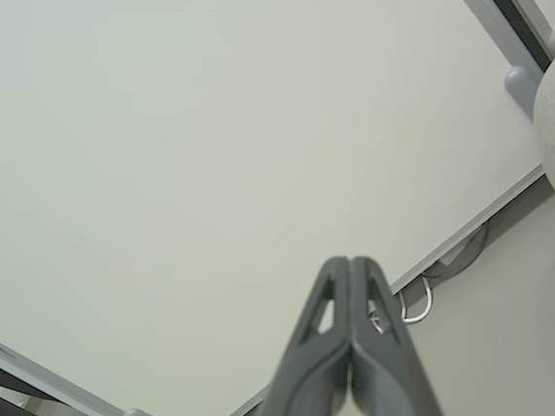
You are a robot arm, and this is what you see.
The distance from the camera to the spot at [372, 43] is 27 in.
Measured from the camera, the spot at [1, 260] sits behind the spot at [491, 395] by 9 in.
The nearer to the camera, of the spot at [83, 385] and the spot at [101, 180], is the spot at [101, 180].
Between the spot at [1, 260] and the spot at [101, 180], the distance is 9 in.
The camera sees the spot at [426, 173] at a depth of 30 in.
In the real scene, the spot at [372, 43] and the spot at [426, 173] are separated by 9 in, point to point.
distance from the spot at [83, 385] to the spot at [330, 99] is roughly 29 in
